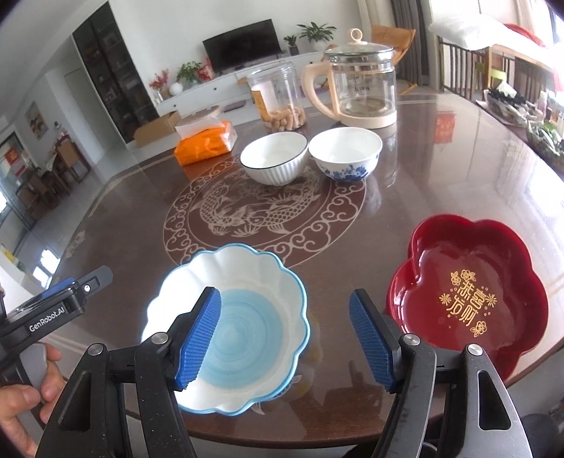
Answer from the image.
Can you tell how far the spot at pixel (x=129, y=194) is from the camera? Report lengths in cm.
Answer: Somewhere near 56.2 cm.
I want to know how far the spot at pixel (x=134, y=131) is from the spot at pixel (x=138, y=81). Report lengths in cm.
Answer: The distance is about 79.4 cm.
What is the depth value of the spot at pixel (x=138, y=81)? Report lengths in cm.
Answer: The camera is 225.4 cm from the spot at pixel (x=138, y=81).
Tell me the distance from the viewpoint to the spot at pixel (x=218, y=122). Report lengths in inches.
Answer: The spot at pixel (x=218, y=122) sits about 19.3 in away.
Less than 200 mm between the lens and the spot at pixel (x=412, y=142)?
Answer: no
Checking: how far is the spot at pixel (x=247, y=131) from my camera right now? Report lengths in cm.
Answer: 59.2 cm from the camera.
